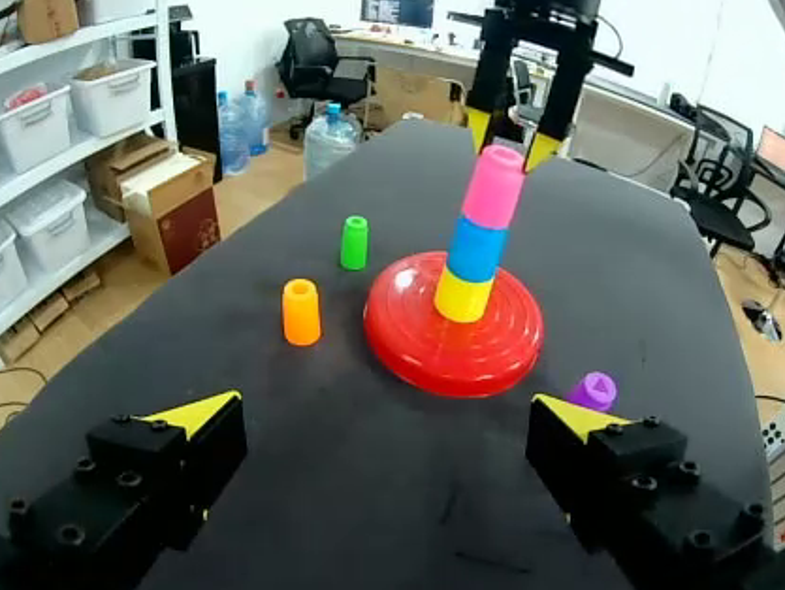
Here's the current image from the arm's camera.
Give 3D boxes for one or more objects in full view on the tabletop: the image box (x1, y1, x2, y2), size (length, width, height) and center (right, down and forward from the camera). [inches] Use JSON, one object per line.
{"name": "orange cup", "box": [282, 279, 322, 347], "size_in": [1.2, 1.2, 2.0], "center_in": [-3.2, 0.8, 13.3]}

